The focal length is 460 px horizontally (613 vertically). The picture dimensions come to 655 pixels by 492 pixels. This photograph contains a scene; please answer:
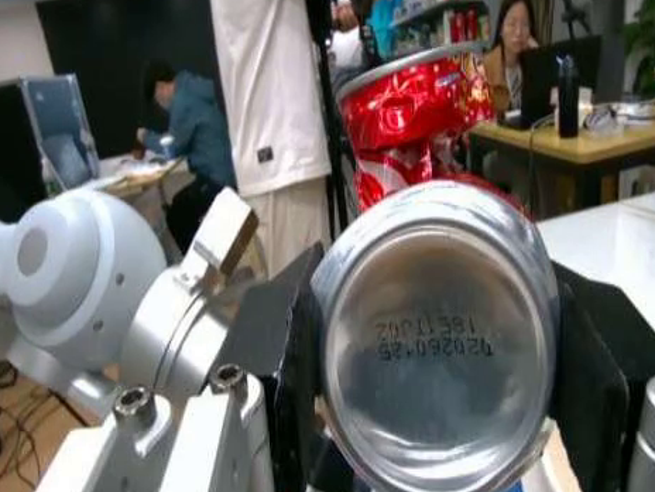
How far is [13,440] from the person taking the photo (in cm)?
208.0

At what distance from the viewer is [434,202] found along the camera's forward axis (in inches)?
4.14

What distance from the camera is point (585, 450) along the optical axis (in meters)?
0.090

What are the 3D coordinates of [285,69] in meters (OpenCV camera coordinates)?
(-0.103, -0.343, 1.221)

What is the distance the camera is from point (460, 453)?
0.347 feet

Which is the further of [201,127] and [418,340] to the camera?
[201,127]

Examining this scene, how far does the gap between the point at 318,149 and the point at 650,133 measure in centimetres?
112.0

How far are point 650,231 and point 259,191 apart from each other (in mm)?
954

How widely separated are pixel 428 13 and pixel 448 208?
3475 mm

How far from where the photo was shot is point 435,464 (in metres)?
0.107

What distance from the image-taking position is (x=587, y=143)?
1.476 meters

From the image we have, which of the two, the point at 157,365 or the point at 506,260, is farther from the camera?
the point at 157,365

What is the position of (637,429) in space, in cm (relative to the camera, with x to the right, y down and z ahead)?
(5.8, 2.6, 7.8)

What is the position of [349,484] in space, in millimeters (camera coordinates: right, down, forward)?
(15, 116, 292)

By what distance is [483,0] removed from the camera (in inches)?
107.76

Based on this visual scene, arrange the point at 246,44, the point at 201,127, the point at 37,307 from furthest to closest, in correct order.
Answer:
the point at 201,127
the point at 246,44
the point at 37,307

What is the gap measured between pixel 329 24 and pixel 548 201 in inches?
45.52

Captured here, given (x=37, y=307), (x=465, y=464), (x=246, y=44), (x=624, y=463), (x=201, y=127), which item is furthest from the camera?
(x=201, y=127)

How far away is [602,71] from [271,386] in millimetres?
2089

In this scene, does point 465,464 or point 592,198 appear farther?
point 592,198

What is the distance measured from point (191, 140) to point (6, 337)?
2.587 metres

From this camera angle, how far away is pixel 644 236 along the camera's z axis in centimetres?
77.1

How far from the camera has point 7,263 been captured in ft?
0.976
